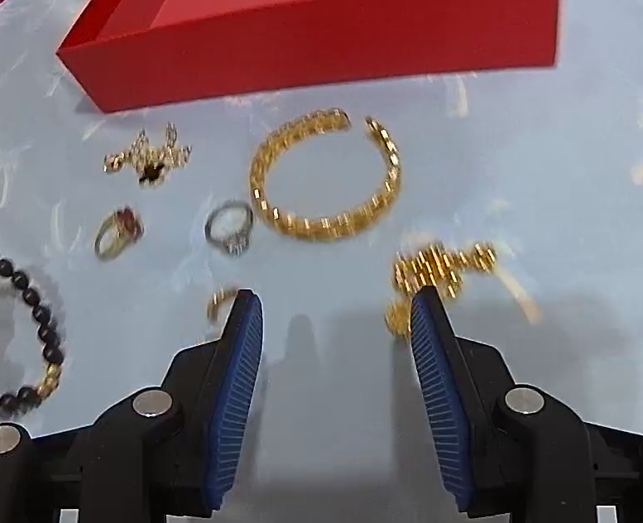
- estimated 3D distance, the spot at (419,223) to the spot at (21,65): 34.7 centimetres
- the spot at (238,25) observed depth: 19.5 centimetres
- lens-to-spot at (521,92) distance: 19.0 centimetres
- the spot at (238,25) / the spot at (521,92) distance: 12.2 centimetres
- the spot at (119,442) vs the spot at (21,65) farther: the spot at (21,65)
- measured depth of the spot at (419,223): 17.2 centimetres
